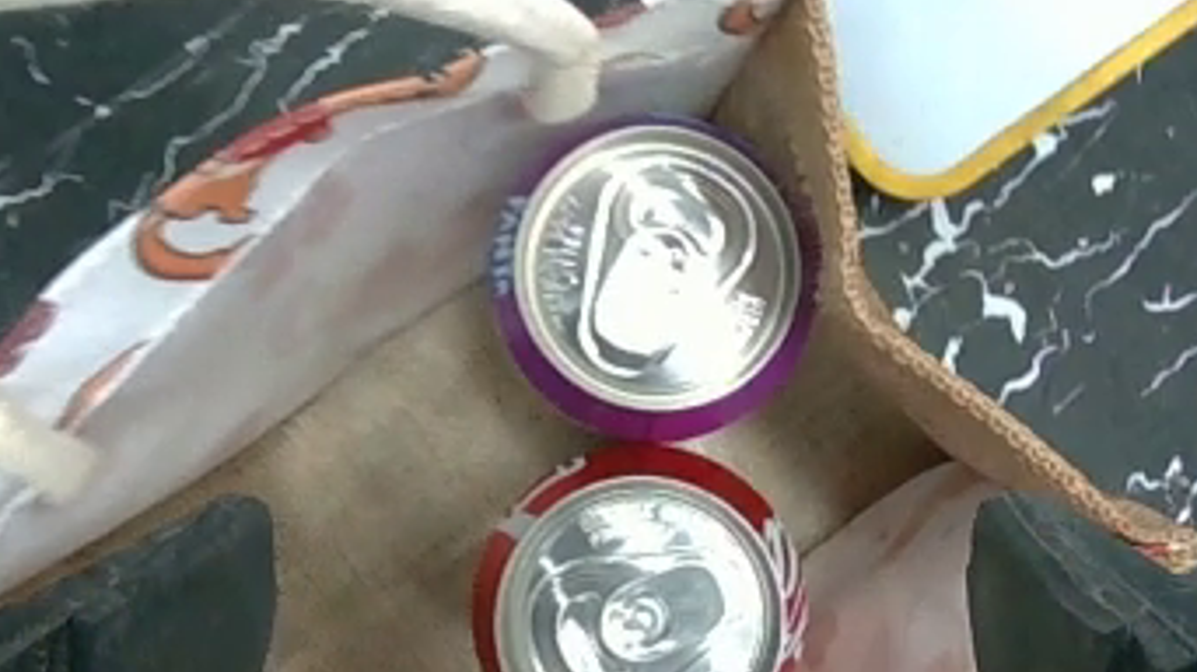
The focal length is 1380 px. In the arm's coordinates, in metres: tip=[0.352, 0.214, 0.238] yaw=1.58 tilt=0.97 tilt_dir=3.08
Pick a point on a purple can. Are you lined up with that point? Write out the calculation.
Purple can: at (652, 271)
Spot straight below the gripper: (577, 501)
Error right in the picture ≈ 0.013 m
Error up in the picture ≈ 0.043 m
Picture right, in the arm's axes = (cos(yaw), sin(yaw)) = (cos(1.58), sin(1.58)) = (-0.009, 1.000)
Picture up, in the arm's axes = (-sin(yaw), cos(yaw)) = (-1.000, -0.009)
Move = error right × picture right + error up × picture up = 0.013 × (-0.009, 1.000) + 0.043 × (-1.000, -0.009) = (-0.043, 0.013) m
Target = tip + move = (0.352, 0.214) + (-0.043, 0.013) = (0.309, 0.227) m
Distance to move = √((-0.043)² + 0.013²) = 0.045 m
Lined up (within 0.02 m)? 0.045 ≥ 0.02, so no
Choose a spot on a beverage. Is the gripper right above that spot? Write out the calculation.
Beverage: at (638, 596)
Spot straight below the gripper: (577, 501)
Error right in the picture ≈ 0.011 m
Error up in the picture ≈ -0.018 m
Picture right, in the arm's axes = (cos(yaw), sin(yaw)) = (cos(1.58), sin(1.58)) = (-0.009, 1.000)
Picture up, in the arm's axes = (-sin(yaw), cos(yaw)) = (-1.000, -0.009)
Move = error right × picture right + error up × picture up = 0.011 × (-0.009, 1.000) + (-0.018) × (-1.000, -0.009) = (0.018, 0.011) m
Target = tip + move = (0.352, 0.214) + (0.018, 0.011) = (0.370, 0.225) m
Distance to move = √(0.018² + 0.011²) = 0.021 m
Lined up (within 0.02 m)? 0.021 ≥ 0.02, so no
